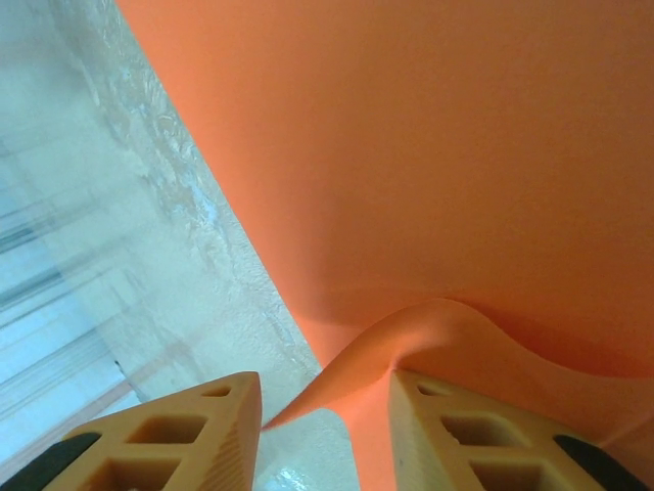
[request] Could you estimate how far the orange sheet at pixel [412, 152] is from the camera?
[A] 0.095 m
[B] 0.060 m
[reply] [B] 0.060 m
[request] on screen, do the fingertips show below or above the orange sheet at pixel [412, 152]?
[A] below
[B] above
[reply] [A] below
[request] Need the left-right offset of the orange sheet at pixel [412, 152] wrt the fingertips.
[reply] 0.012 m to the right
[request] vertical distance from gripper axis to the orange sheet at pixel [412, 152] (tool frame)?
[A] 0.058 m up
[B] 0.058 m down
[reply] [A] 0.058 m up
